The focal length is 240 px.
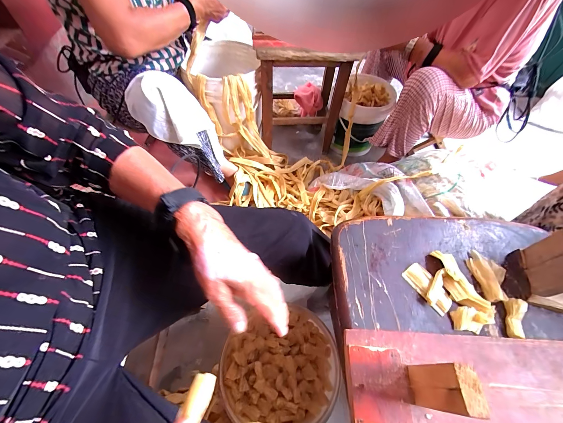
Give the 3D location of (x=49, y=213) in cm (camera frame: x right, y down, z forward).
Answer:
(-23.1, 0.2, 24.2)

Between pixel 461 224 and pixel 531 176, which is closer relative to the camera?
pixel 461 224

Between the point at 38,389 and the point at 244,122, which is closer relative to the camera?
the point at 38,389

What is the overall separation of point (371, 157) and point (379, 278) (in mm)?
859

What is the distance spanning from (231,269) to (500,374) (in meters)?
0.359

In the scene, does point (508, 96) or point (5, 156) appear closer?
point (5, 156)

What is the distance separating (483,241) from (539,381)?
0.205 m

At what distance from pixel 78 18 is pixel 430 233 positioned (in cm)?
96.1

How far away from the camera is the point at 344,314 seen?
35.0cm

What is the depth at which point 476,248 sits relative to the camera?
0.418 m

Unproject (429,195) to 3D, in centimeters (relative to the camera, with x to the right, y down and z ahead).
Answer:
(45.7, -5.0, 75.0)

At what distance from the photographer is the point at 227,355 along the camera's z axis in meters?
0.515

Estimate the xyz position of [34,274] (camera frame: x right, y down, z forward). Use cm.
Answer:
(-22.3, 5.6, 22.0)

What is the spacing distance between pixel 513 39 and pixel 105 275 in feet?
3.542

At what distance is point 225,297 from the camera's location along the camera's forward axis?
0.263 m

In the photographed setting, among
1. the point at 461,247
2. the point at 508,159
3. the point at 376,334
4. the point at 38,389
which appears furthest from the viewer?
the point at 508,159

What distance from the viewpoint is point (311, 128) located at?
3.928 feet

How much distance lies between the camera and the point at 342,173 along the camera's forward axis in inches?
37.01

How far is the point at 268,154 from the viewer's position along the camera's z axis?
3.277ft

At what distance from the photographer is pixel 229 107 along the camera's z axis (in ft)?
2.712

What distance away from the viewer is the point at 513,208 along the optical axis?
76.8cm

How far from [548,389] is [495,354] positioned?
2.38 inches

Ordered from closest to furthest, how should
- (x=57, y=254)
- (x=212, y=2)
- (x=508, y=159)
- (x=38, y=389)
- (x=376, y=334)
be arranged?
(x=38, y=389)
(x=57, y=254)
(x=376, y=334)
(x=212, y=2)
(x=508, y=159)
